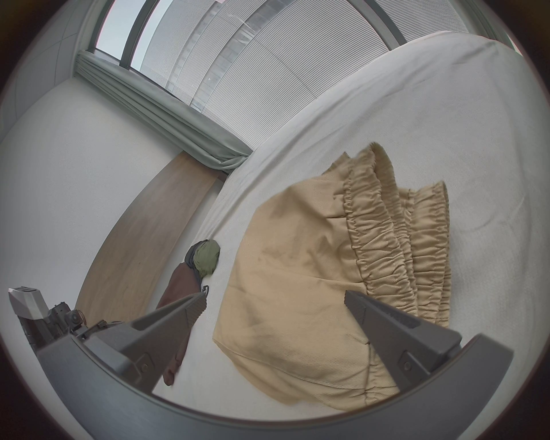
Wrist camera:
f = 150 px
The range from the camera to point (297, 157) is 35.4 centimetres.
The range from the camera to point (201, 185) is 108.9 centimetres.
The range from the camera to point (157, 261) is 71.6 centimetres.
The range from the camera to point (348, 183) is 10.4 centimetres.
The range from the camera to point (394, 163) is 13.8 centimetres.
The range from the camera to point (387, 140) is 16.1 centimetres.
distance from point (201, 185) to point (157, 261) is roughly 64.4 centimetres
